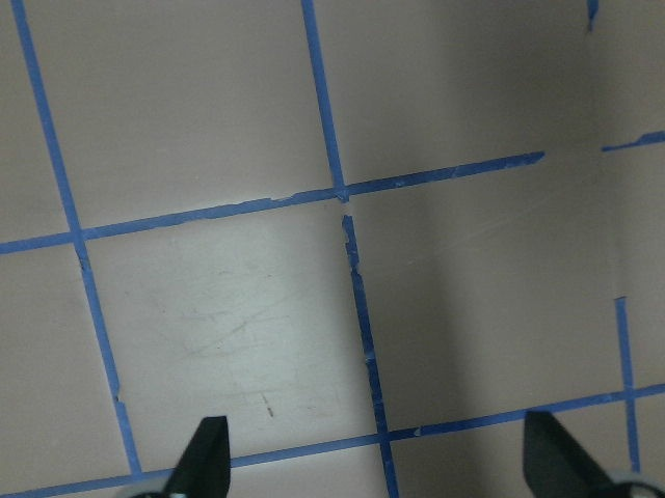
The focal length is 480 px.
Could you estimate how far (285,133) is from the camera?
423 millimetres

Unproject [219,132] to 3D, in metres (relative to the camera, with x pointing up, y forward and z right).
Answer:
(0.104, 0.421, -0.101)

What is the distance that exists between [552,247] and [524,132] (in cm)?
10.8

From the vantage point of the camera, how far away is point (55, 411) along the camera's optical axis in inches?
17.82

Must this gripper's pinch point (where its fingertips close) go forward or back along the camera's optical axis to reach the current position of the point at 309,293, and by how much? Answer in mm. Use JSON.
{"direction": "forward", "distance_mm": 283}

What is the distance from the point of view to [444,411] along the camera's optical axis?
46.3 cm

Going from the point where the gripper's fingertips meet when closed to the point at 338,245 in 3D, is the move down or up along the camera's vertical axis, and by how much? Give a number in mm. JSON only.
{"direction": "up", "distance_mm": 63}

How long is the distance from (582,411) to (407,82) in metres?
0.354

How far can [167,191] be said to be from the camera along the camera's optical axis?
427mm

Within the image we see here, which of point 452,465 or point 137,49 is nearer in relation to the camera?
point 137,49

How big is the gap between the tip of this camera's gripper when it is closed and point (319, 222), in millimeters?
288

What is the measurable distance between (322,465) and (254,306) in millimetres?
171

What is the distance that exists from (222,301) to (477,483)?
306 mm

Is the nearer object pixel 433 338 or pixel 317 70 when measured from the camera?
pixel 317 70

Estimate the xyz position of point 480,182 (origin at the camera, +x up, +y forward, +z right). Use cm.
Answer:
(6.2, 43.4, 13.0)

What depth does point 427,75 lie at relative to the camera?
41.9 centimetres

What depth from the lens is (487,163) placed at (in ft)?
1.415

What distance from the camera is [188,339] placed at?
447mm

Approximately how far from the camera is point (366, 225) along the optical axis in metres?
0.436

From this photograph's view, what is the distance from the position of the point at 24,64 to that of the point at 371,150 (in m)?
0.306

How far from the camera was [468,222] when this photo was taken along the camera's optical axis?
0.438 m

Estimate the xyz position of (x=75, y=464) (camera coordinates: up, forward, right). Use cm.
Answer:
(-20.5, 46.1, -25.0)

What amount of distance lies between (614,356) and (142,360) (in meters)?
0.446

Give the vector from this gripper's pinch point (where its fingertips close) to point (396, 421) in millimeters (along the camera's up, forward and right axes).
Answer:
(-107, 303, 46)
